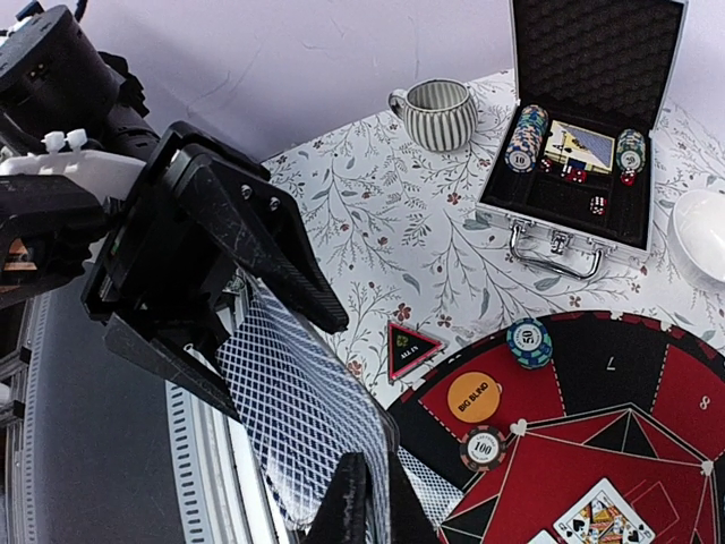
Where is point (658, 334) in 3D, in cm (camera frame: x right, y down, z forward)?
(29.8, 6.6, 30.9)

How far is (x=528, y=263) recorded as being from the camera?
1.296ft

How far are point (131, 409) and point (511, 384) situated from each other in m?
0.457

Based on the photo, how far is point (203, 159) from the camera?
128mm

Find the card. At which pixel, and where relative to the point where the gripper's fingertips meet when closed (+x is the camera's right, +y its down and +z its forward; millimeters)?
(300,397), offset (-21, -13, 20)

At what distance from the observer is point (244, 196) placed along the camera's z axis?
0.448 feet

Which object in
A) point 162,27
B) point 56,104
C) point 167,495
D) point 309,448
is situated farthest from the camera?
point 162,27

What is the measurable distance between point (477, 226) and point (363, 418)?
380 millimetres

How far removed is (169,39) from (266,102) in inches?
7.88

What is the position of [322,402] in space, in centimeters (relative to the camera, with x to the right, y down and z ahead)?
(-1.2, 3.8, 10.4)

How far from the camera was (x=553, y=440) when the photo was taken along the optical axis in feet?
0.968

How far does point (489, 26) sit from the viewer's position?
576mm

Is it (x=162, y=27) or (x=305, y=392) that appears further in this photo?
(x=162, y=27)

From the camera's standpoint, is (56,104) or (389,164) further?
(389,164)

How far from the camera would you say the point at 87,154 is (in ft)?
0.364

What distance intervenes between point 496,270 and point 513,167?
0.147 metres

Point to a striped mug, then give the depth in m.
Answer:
(440, 113), 0.448 m

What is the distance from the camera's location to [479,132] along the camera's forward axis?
52.0cm

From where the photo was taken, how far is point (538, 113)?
452mm
